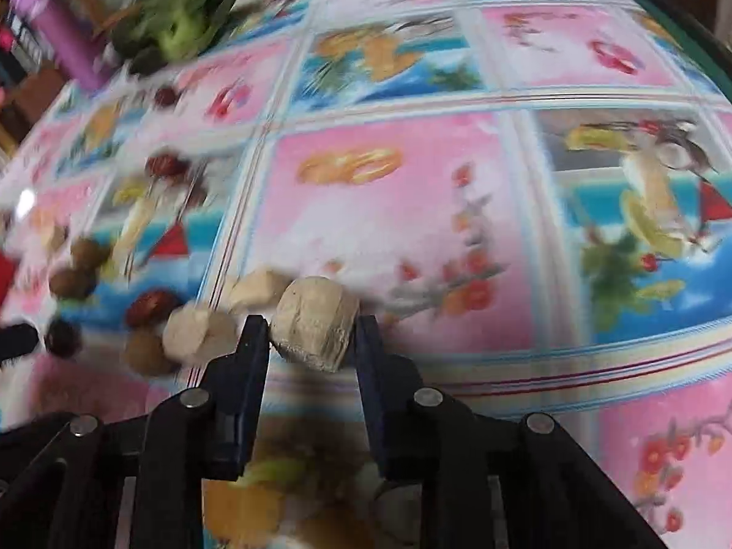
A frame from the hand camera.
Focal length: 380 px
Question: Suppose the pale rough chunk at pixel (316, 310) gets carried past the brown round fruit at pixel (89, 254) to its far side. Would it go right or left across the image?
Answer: left

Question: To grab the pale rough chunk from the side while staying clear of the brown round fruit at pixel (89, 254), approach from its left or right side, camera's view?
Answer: right

